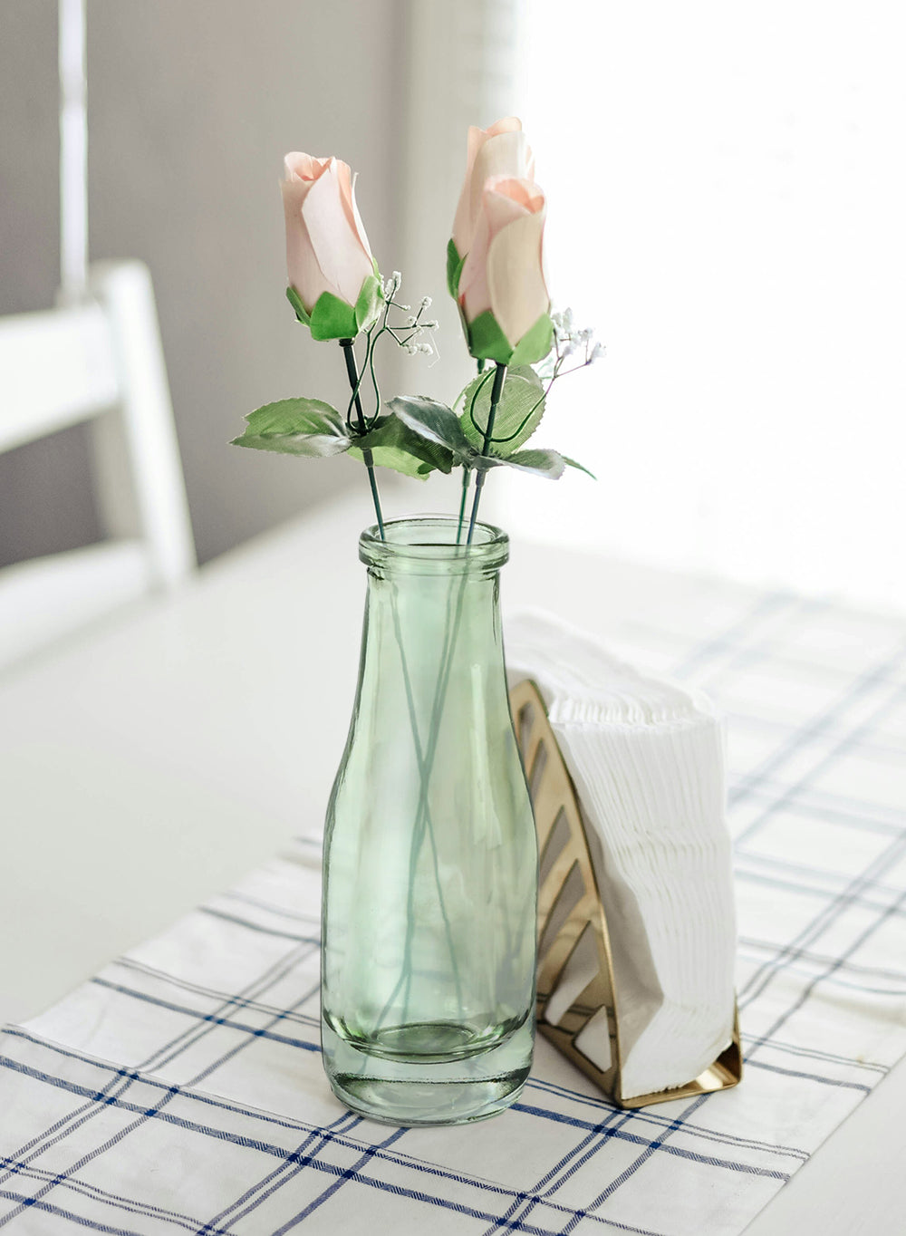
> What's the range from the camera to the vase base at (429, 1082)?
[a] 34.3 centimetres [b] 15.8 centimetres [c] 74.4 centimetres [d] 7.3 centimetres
[c] 74.4 centimetres
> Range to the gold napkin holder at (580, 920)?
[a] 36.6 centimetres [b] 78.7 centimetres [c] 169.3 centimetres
[b] 78.7 centimetres
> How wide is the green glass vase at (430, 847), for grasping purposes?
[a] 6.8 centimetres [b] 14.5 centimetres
[a] 6.8 centimetres
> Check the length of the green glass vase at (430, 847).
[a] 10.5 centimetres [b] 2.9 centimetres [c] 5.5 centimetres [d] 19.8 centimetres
[d] 19.8 centimetres
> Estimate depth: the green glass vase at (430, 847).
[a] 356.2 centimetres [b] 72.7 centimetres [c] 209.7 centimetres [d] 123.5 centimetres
[b] 72.7 centimetres
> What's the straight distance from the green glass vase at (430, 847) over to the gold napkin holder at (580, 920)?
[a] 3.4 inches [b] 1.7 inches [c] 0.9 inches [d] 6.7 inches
[a] 3.4 inches
